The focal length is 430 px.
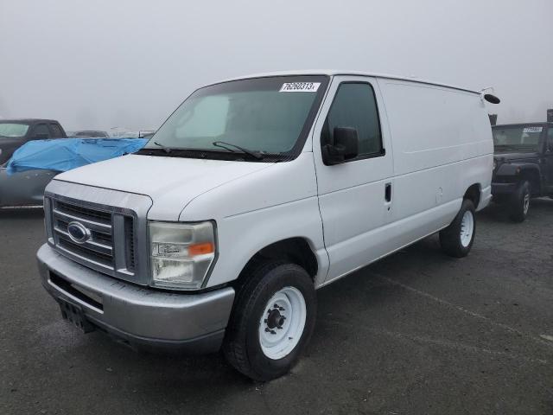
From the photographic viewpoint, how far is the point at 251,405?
106 inches

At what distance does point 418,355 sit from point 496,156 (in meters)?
5.95

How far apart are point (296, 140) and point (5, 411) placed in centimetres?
251

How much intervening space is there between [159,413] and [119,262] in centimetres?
97

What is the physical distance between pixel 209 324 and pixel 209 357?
0.94 meters

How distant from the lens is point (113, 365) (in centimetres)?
312

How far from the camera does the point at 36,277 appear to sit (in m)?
4.80

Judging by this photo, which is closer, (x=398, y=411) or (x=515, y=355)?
(x=398, y=411)

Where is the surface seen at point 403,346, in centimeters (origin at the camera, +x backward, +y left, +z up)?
(-340, -101, -110)

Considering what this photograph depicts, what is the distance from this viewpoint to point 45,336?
3506 mm

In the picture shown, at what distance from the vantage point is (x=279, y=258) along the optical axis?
117 inches

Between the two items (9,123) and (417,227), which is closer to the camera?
(417,227)

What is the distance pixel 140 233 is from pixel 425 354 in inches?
91.5

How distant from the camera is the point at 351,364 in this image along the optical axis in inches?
124

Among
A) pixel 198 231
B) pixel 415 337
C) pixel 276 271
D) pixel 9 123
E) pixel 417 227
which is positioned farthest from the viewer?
pixel 9 123

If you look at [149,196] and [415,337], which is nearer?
[149,196]

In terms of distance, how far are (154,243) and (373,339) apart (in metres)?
2.06

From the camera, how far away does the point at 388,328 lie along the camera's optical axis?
369 centimetres

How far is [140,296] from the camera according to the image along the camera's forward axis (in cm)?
241

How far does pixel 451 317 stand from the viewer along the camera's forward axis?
3908 mm

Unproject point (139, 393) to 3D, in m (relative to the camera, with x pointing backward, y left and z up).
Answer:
(-2.81, 0.90, -1.22)

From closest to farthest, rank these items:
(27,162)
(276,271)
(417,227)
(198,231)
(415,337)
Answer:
1. (198,231)
2. (276,271)
3. (415,337)
4. (417,227)
5. (27,162)

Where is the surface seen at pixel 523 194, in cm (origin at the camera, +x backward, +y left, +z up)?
(-768, -442, 24)
